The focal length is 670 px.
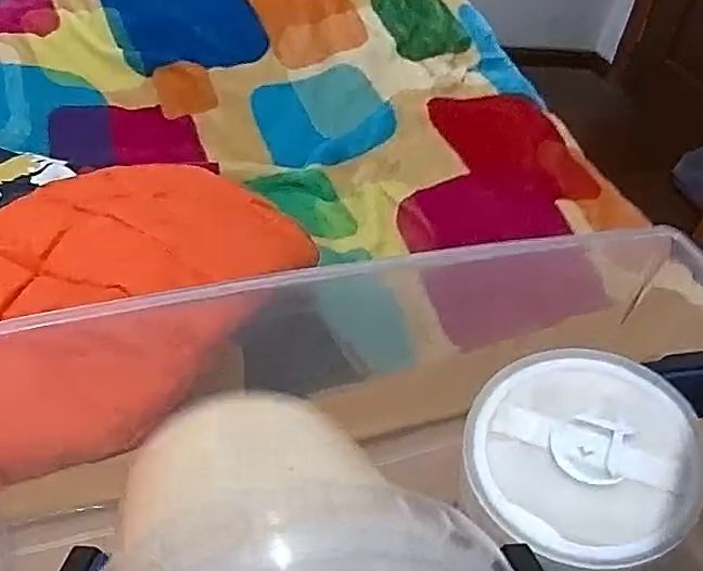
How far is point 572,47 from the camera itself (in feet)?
7.59

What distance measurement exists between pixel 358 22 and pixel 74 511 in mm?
617

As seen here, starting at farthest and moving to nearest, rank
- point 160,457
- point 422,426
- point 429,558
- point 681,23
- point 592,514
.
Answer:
point 681,23
point 422,426
point 592,514
point 160,457
point 429,558

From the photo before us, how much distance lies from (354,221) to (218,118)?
17.8 cm

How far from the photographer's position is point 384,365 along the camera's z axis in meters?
0.20

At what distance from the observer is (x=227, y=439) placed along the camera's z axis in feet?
0.31

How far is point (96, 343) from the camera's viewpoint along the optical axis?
0.485 ft

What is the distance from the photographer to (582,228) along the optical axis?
561 mm

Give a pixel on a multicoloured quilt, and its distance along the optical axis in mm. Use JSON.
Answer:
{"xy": [261, 65], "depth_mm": 655}

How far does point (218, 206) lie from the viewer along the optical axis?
365 mm

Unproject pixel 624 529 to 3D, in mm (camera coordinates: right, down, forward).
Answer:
(63, 53, 134)

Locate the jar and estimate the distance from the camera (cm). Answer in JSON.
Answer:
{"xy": [587, 456], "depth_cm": 15.0}

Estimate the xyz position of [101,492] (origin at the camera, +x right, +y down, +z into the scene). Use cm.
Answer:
(-7.6, 6.1, 18.4)

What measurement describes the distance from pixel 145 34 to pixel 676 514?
0.66 m

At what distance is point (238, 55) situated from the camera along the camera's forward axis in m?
0.65

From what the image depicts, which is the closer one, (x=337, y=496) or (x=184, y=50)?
(x=337, y=496)

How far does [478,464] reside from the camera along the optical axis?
150mm

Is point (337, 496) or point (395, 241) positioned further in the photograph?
point (395, 241)
